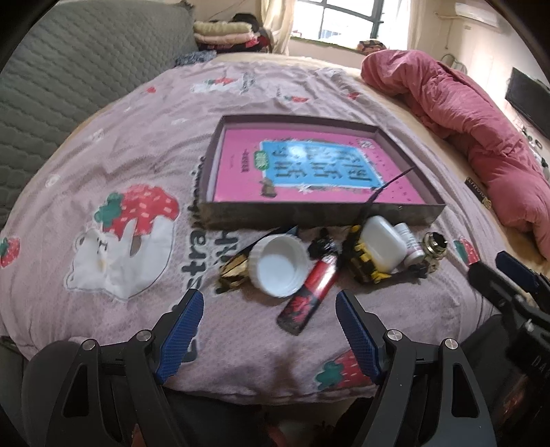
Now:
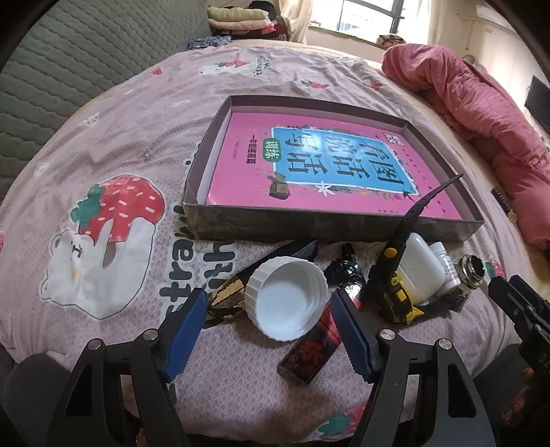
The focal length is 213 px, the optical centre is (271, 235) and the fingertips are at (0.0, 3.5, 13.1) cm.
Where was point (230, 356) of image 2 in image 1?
[239, 312]
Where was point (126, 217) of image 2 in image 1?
[147, 217]
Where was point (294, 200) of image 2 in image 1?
[280, 198]
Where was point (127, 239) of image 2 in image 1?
[151, 232]
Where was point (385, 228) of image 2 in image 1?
[354, 214]
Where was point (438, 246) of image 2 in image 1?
[402, 226]
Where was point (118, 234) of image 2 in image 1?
[142, 229]
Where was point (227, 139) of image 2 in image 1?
[224, 153]
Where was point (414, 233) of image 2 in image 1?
[377, 216]
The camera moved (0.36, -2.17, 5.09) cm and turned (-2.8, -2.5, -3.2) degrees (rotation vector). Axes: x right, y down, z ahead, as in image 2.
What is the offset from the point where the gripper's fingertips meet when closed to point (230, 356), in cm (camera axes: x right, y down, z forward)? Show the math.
Match in image 1: (239, 312)
Lens distortion: too large to triangulate
Estimated depth ~ 11.4 cm
Right of the camera ~ -2.5 cm
Down from the camera ~ 7.4 cm
Offset = (right, down, depth) - fingertips = (-2.5, 7.4, 11.4) - (0.0, 3.5, 13.1) = (-2.5, 3.9, -1.7) cm
Between the fingers? no
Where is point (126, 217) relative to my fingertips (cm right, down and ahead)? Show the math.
Match in image 1: (147, 217)
Lens distortion: too large to triangulate
Estimated depth ~ 15.1 cm
Right of the camera ~ -12.4 cm
Down from the camera ~ -1.5 cm
Offset = (right, down, depth) - fingertips = (-12.4, -1.5, 15.1) - (0.0, 3.5, 13.1) = (-12.4, -5.0, 2.0) cm
Between the fingers? no
